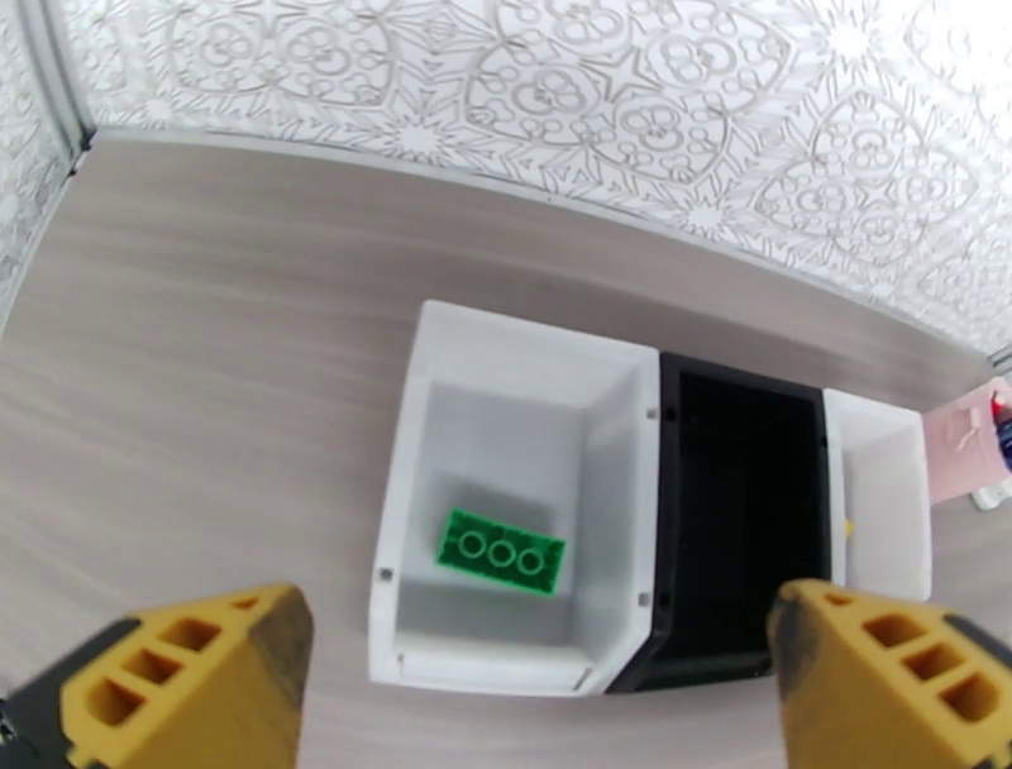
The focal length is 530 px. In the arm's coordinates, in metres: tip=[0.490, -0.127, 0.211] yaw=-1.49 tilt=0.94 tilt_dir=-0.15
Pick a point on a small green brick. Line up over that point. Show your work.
Small green brick: pixel (480, 545)
Going straight down, the gripper lands at: (427, 600)
Offset right in the picture ≈ 0.024 m
Offset up in the picture ≈ 0.031 m
Picture right, in the arm's axes = (cos(yaw), sin(yaw)) = (cos(-1.49), sin(-1.49)) = (0.081, -0.997)
Picture up, in the arm's axes = (-sin(yaw), cos(yaw)) = (0.997, 0.081)
Move = offset right * picture right + offset up * picture up = 0.024 * (0.081, -0.997) + 0.031 * (0.997, 0.081) = (0.033, -0.021) m
Target = tip + move = (0.490, -0.127) + (0.033, -0.021) = (0.523, -0.148) m
Length of the move = sqrt(0.033^2 + (-0.021)^2) = 0.039 m
Lined up before moving (within 0.02 m)? 0.039 >= 0.02, so no
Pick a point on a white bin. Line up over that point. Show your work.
White bin: pixel (529, 423)
Going straight down, the gripper lands at: (427, 600)
Offset right in the picture ≈ 0.056 m
Offset up in the picture ≈ 0.107 m
Picture right, in the arm's axes = (cos(yaw), sin(yaw)) = (cos(-1.49), sin(-1.49)) = (0.081, -0.997)
Picture up, in the arm's axes = (-sin(yaw), cos(yaw)) = (0.997, 0.081)
Move = offset right * picture right + offset up * picture up = 0.056 * (0.081, -0.997) + 0.107 * (0.997, 0.081) = (0.111, -0.047) m
Target = tip + move = (0.490, -0.127) + (0.111, -0.047) = (0.601, -0.174) m
Length of the move = sqrt(0.111^2 + (-0.047)^2) = 0.121 m
Lined up before moving (within 0.02 m)? 0.121 >= 0.02, so no
